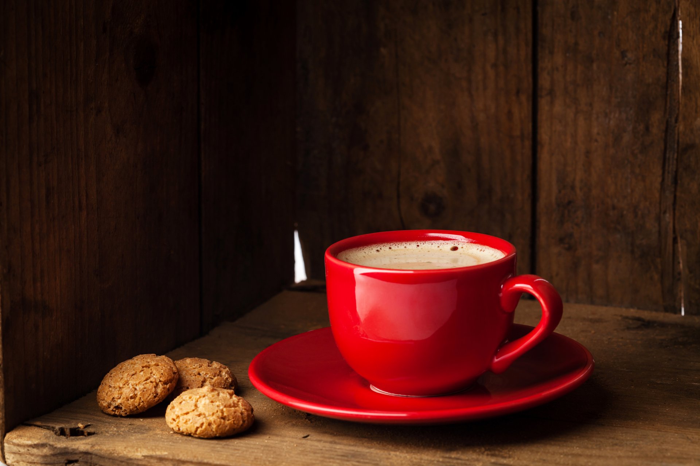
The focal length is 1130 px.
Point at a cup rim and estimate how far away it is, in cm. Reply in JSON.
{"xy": [419, 237], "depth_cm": 54.7}
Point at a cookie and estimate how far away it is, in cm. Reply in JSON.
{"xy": [209, 413], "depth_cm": 47.3}
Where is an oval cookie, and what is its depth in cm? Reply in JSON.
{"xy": [137, 384], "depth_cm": 49.5}
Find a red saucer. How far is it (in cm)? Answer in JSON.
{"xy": [354, 399], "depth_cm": 48.8}
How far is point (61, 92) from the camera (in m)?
0.498
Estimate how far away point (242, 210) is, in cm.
65.4
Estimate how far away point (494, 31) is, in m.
0.656
